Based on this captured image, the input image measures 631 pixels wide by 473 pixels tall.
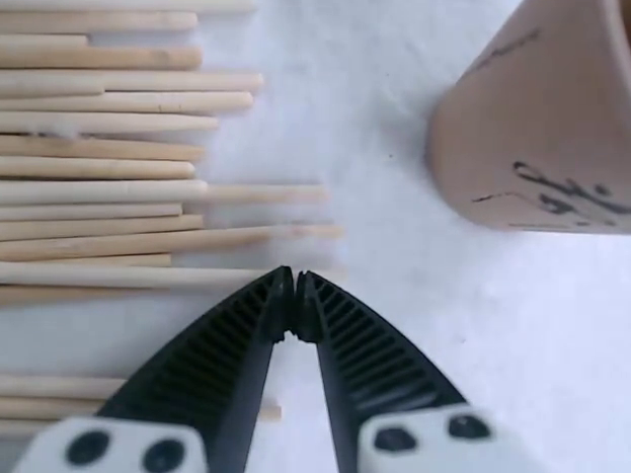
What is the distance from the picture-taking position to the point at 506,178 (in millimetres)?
112

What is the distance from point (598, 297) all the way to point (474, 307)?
0.045 m

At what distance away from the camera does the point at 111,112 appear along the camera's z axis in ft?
0.446

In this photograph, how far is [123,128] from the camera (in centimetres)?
13.6

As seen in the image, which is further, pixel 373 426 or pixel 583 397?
pixel 583 397

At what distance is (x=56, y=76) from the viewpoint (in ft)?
0.430

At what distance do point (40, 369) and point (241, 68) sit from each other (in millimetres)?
108

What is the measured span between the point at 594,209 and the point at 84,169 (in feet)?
0.425

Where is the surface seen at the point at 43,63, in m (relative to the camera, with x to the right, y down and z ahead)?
(-0.078, -0.050, 0.131)

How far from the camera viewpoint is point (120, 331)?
0.137 meters

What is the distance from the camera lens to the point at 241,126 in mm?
145

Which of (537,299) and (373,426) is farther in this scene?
(537,299)

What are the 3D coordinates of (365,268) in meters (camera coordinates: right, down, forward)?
(0.016, 0.010, 0.149)

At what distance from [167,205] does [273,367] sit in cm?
5.9

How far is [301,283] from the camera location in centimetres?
12.9

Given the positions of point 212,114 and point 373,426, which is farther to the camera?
point 212,114

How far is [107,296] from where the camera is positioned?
13.5 centimetres

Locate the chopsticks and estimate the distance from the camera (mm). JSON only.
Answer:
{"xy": [93, 169], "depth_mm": 133}
